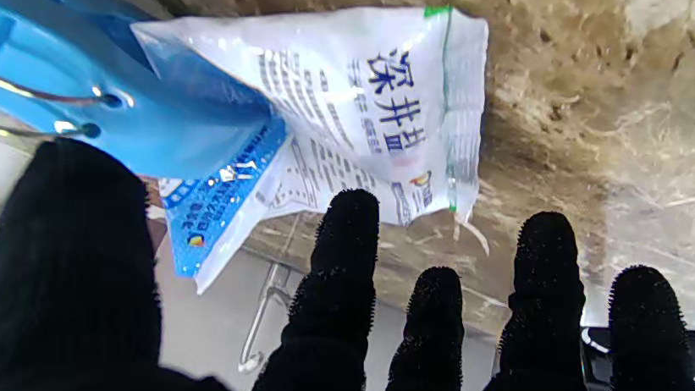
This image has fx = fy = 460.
Which sits in front relative to the camera, point (529, 156) or point (580, 120)?
Answer:
It looks like point (580, 120) is nearer.
For this image, determine the depth of point (592, 248). Answer in centimeters.
Answer:
Point (592, 248) sits about 22.6 centimetres away.
Is point (256, 313) farther from the camera than point (598, 89)? Answer yes or no.
Answer:
yes
How far back from the lens is point (391, 259) (centimeters)?
Answer:
Approximately 36.2 centimetres.
How far from the camera would you say point (282, 324) is (centimeters)?
Answer:
About 56.5 centimetres.
Roughly how far is point (598, 89) from point (256, 313) in the actual scene (centimeters)?
Answer:
About 49.2 centimetres.
